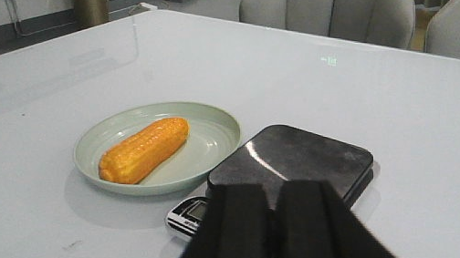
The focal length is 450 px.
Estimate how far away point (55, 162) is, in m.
0.55
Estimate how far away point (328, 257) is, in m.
0.08
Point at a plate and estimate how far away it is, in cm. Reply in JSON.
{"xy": [214, 131], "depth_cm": 59.0}
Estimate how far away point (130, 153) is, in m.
0.49
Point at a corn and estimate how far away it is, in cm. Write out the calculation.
Location: (133, 158)
Opposite edges: (134, 134), (155, 167)
Apparent span = sqrt((155 - 134)^2 + (167 - 134)^2) = 39 px
Real span ≈ 4.5 cm
Depth = focal length * real span / apparent span = 450 * 4.5 / 39 = 51.9 cm
